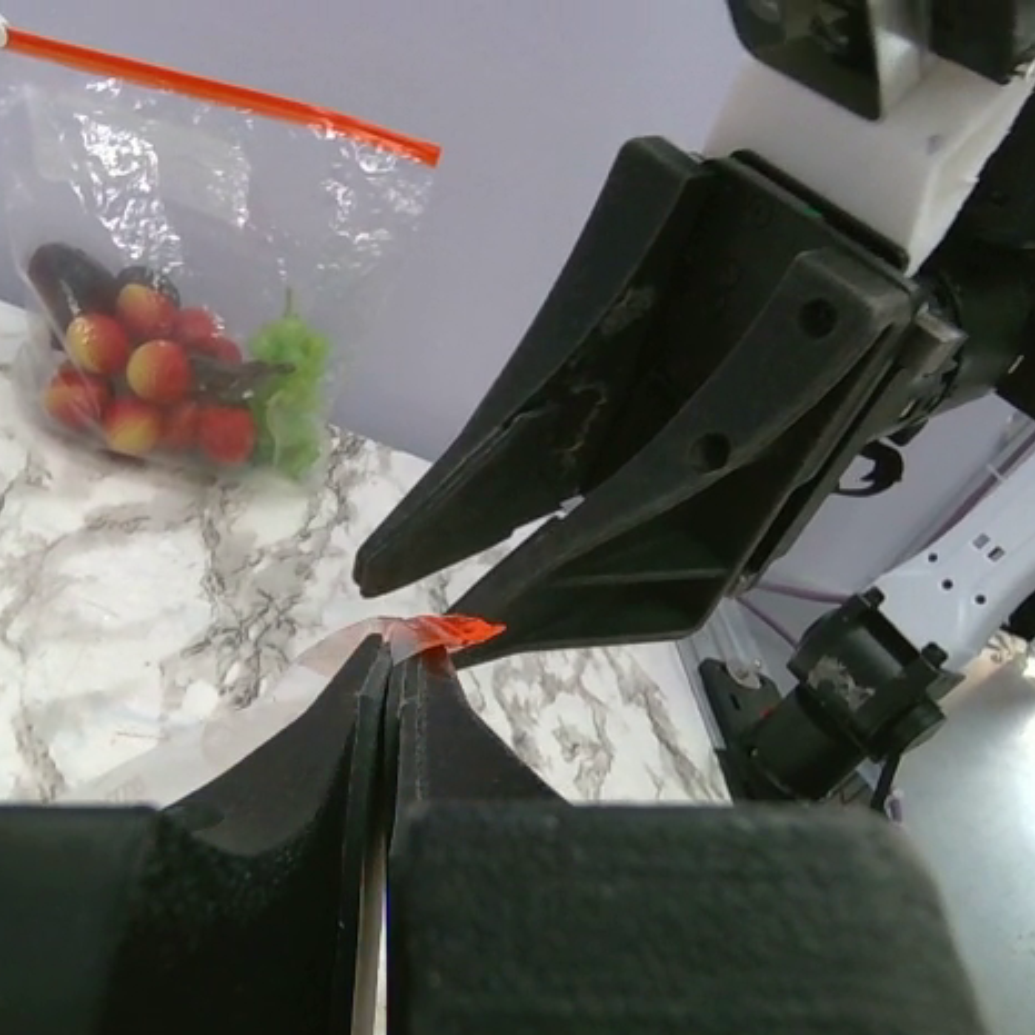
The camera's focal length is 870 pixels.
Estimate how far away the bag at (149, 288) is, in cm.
51.2
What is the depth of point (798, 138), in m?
0.184
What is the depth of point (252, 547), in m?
0.553
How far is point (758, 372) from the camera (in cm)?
17.5
